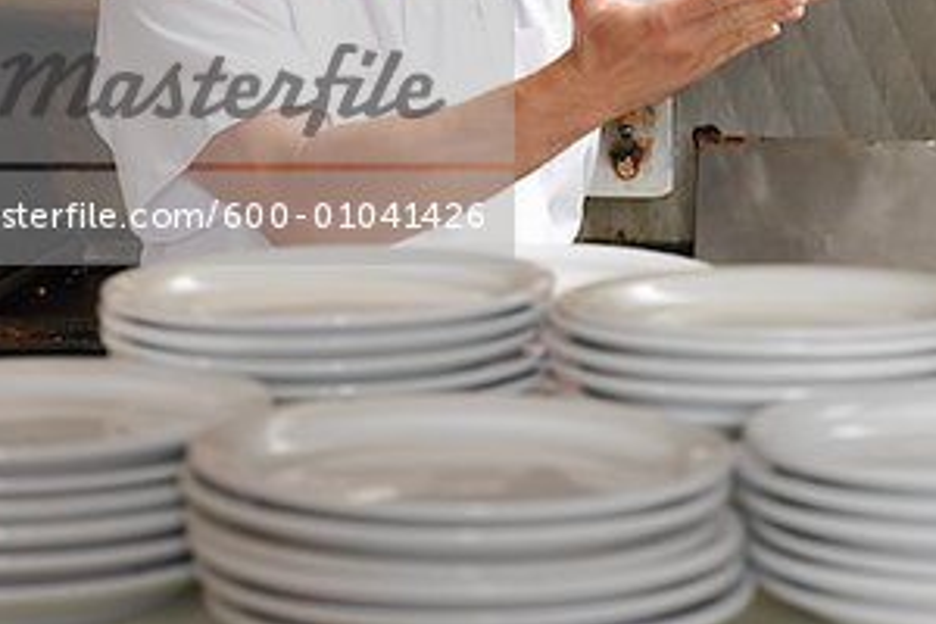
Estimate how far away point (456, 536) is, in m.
0.971
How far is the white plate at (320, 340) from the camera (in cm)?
123.0
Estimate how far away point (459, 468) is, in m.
1.100
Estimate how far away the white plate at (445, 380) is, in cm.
123.4
